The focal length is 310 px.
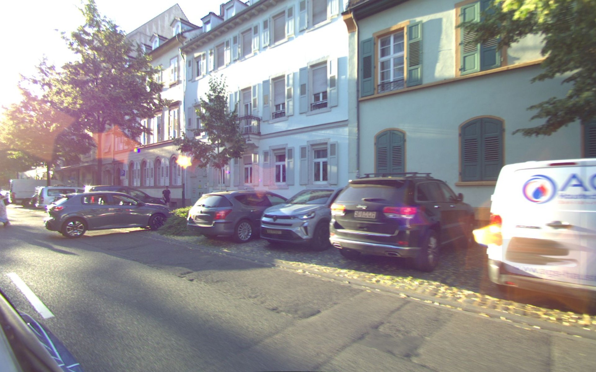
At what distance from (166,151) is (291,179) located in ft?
44.4

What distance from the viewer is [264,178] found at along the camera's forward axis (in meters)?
17.1

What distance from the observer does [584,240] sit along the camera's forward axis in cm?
335

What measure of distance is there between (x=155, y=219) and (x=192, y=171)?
38.1 feet

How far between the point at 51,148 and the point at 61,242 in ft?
81.7

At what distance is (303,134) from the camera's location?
15.3 m

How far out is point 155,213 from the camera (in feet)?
37.9

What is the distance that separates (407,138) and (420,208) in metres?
7.40

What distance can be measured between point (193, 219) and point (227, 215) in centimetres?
105

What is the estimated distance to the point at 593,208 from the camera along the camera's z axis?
332 cm

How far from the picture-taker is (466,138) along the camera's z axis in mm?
10595

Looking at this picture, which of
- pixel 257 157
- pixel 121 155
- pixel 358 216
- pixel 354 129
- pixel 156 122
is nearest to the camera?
pixel 358 216

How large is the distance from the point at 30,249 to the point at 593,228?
10709mm

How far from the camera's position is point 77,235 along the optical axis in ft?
31.9

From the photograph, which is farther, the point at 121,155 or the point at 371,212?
the point at 121,155

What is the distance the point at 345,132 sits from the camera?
13.8 meters

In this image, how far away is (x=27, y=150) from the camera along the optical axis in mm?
31042

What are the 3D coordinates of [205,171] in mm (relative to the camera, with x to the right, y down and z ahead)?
(-6113, -892, 21512)

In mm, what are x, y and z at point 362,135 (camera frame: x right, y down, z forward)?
(2943, -2049, 13245)

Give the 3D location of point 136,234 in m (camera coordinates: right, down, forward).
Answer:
(-5.37, 1.66, 10.63)

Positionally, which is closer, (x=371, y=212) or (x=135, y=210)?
(x=371, y=212)

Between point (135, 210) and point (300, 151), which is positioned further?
point (300, 151)

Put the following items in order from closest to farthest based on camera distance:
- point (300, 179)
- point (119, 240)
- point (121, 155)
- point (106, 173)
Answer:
point (119, 240) < point (300, 179) < point (121, 155) < point (106, 173)
